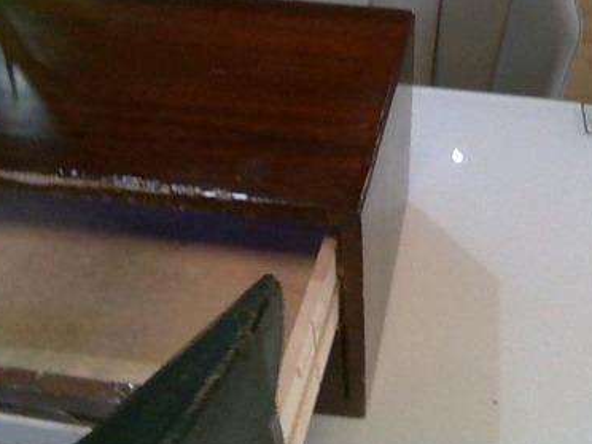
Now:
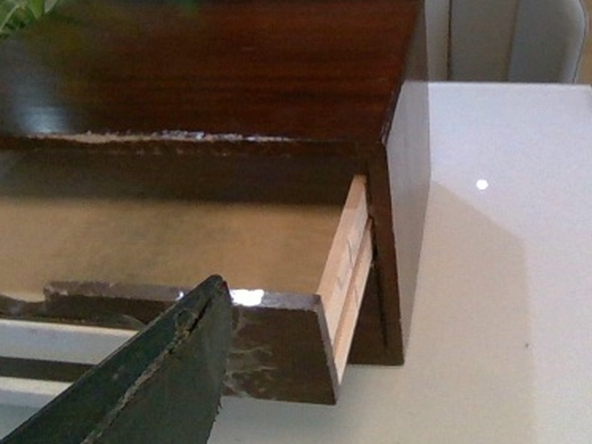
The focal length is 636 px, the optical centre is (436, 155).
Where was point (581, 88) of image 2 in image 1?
[570, 105]
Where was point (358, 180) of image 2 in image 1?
[329, 243]
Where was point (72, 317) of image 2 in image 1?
out of view
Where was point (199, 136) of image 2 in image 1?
[154, 185]
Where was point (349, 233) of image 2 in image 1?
[314, 311]
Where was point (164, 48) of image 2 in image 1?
[126, 62]
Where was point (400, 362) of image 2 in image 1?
[361, 414]
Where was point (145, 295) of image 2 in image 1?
[79, 389]
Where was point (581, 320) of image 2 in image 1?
[553, 374]
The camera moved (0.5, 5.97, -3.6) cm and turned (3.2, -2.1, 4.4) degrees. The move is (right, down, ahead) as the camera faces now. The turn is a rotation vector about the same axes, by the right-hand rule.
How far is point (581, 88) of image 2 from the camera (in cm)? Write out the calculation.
Same point in image 1: (570, 105)
Lens distortion: small
Without the rotation = (570, 105) rotated by (-3.2, 2.1, -4.4) degrees = (591, 129)
Shift in y = 129 - 88 = 41 px
Pixels from centre = 129 - 155 = -26 px
Depth = (focal length · move down - pixels from centre · move ahead) / shift = (636 · 5.97 - (-26) · (-3.6)) / 41 = (3796.92 - 93.6) / 41 = 3703.32 / 41 = 90.3 cm
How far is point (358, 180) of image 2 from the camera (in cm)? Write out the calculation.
Same point in image 1: (329, 243)
Lens distortion: small
Without the rotation = (329, 243) rotated by (-3.2, 2.1, -4.4) degrees = (360, 286)
Shift in y = 286 - 180 = 106 px
Pixels from centre = 286 - 155 = 131 px
Depth = (focal length · move down - pixels from centre · move ahead) / shift = (636 · 5.97 - 131 · (-3.6)) / 106 = (3796.92 - (-471.6)) / 106 = 4268.52 / 106 = 40.3 cm
